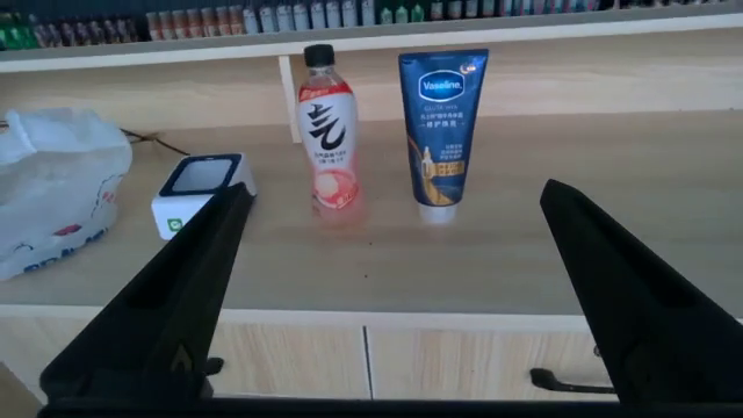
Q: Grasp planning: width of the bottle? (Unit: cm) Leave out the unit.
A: 5.5
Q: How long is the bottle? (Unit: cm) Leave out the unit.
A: 16.7
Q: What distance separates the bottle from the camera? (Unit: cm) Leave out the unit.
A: 37.5
